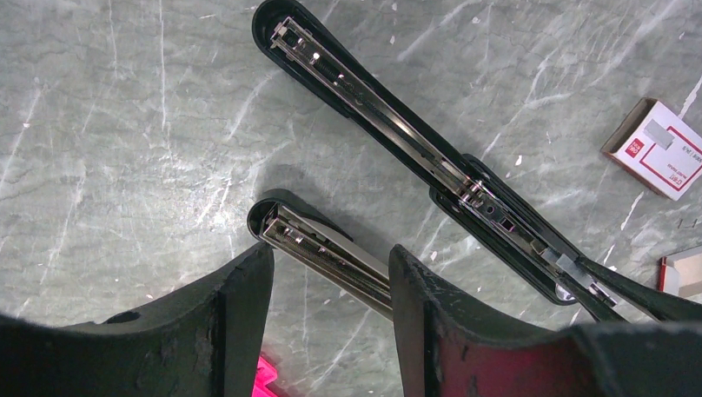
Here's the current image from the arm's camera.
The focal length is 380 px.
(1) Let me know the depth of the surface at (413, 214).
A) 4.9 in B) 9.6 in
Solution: B)
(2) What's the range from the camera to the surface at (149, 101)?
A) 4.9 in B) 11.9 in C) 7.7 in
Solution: C)
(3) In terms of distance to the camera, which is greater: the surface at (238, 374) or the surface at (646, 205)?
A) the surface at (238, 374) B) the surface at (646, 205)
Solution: B)
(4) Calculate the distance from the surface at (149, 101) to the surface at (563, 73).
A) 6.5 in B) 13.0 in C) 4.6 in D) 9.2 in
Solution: D)
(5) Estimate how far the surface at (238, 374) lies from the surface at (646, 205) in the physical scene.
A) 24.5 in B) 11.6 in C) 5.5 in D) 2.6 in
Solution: B)
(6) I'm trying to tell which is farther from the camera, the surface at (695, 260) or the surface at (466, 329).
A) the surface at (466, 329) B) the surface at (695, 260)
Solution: B)
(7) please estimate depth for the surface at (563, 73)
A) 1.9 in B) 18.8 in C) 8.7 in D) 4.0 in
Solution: C)
